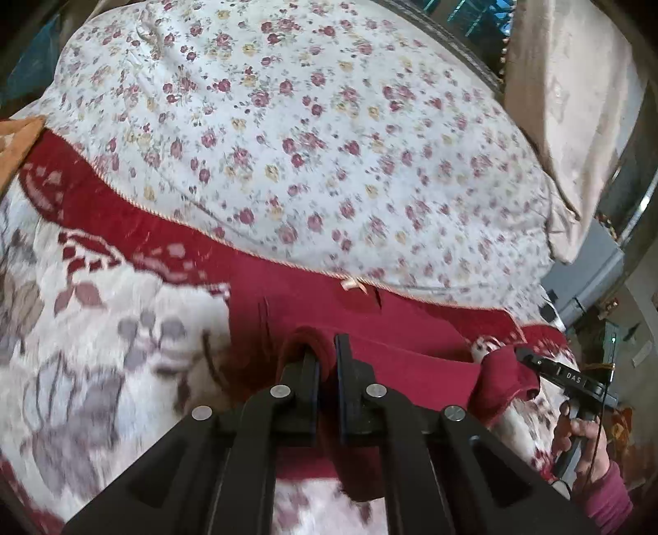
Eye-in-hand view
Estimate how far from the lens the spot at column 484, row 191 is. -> Measured from the camera, the spot at column 484, row 191 is 51.1 cm away.
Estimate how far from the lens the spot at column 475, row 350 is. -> Measured from the camera, the spot at column 475, row 350 is 47.2 cm away.
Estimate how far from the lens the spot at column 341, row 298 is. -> Measured from the camera, the spot at column 341, row 298 is 38.4 cm away.
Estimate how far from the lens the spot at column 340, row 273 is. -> Measured from the camera, the spot at column 340, row 273 is 45.7 cm away.
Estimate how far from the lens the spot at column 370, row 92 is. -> Measured from the camera, the spot at column 370, row 92 is 35.9 cm away.
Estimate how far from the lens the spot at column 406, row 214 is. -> Measured from the camera, the spot at column 406, row 214 is 46.0 cm away.
